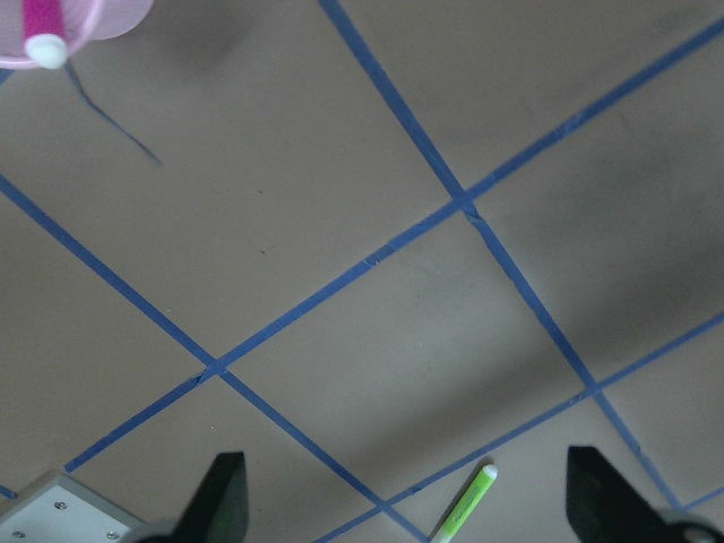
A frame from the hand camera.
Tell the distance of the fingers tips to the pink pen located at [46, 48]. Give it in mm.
210 mm
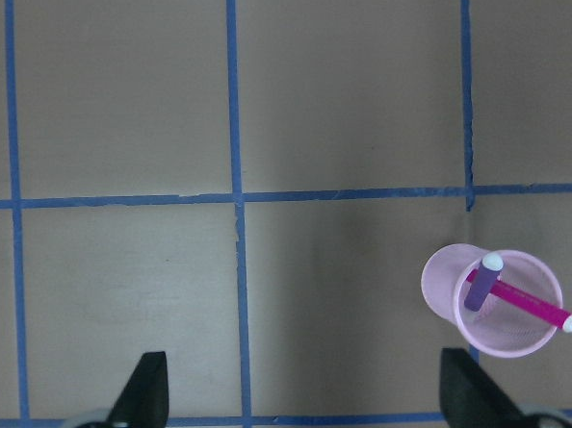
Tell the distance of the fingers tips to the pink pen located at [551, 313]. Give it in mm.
295 mm
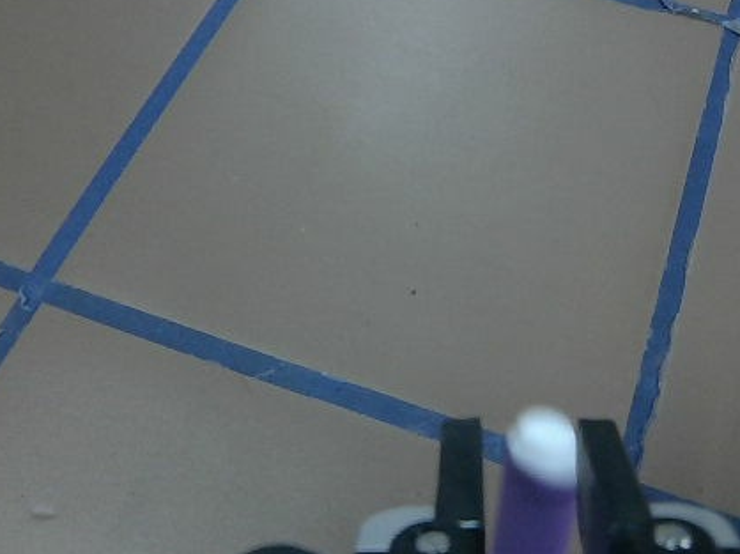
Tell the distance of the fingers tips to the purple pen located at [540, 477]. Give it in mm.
8 mm
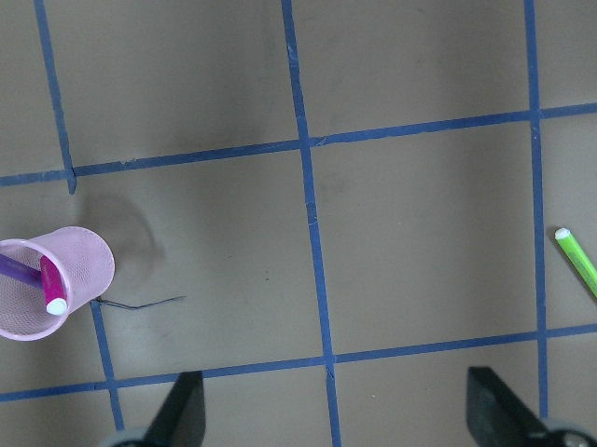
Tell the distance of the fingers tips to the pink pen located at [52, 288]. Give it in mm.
307 mm
